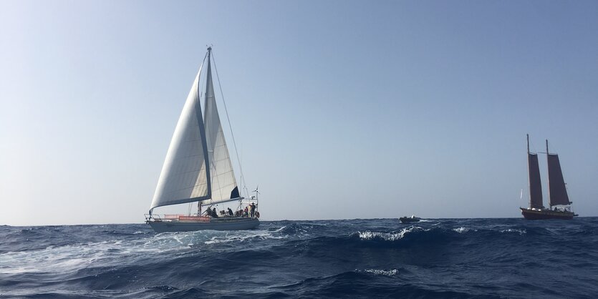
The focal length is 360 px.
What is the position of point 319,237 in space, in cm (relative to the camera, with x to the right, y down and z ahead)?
(154, 652, 2672)

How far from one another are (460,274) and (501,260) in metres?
4.49

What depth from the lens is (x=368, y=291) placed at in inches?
520

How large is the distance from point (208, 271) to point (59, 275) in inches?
294

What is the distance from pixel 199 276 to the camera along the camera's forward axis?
654 inches

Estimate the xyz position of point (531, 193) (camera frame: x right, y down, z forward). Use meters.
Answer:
(48.38, 9.18, 74.94)

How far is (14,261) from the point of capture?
22500mm

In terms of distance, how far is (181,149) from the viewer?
41094mm

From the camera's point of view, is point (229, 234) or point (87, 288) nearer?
point (87, 288)

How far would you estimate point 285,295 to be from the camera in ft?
42.5

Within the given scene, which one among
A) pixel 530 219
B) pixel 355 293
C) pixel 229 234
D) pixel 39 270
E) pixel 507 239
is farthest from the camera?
pixel 530 219

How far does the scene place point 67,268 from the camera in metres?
19.5

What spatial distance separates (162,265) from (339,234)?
595 inches

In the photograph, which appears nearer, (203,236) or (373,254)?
(373,254)

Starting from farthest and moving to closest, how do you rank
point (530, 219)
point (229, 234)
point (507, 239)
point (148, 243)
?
point (530, 219), point (229, 234), point (148, 243), point (507, 239)

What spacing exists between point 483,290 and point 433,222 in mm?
56000

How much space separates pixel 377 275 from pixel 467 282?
141 inches

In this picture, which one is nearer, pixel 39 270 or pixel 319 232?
pixel 39 270

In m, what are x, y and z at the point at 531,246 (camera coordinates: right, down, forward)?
(14.89, 6.23, 23.06)

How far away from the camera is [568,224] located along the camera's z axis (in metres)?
46.2

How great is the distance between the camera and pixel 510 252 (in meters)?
21.1

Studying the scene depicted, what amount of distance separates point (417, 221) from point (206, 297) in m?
58.8

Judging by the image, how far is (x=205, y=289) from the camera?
555 inches
